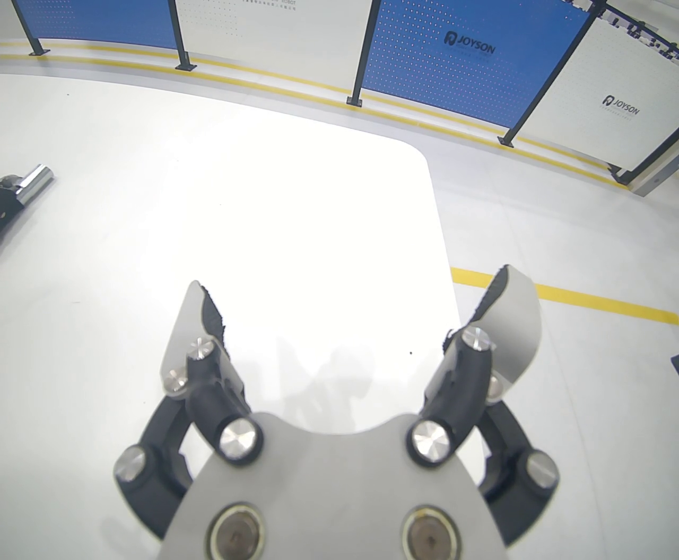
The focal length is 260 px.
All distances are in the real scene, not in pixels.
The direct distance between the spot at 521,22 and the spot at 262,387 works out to 2.868 meters.
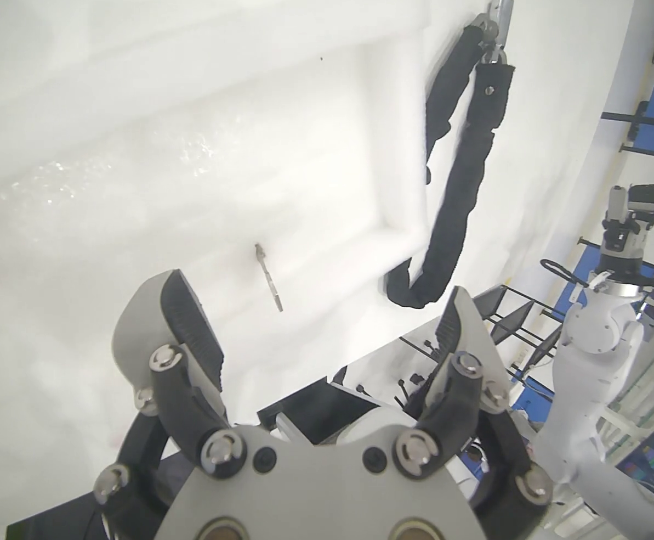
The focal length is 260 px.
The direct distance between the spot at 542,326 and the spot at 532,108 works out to 4.414 meters.
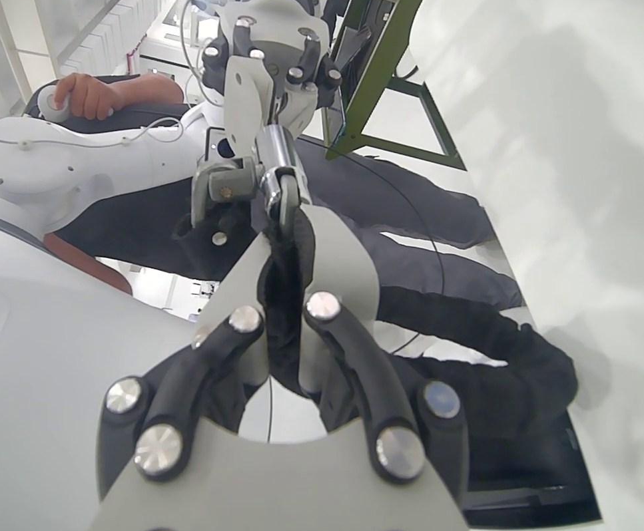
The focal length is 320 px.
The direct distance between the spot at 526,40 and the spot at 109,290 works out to 0.447 meters.
